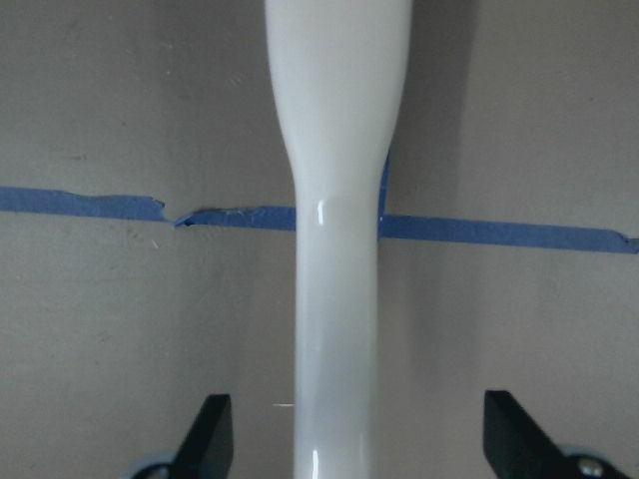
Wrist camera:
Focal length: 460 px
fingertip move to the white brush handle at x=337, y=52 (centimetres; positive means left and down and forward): 1, -11, -3
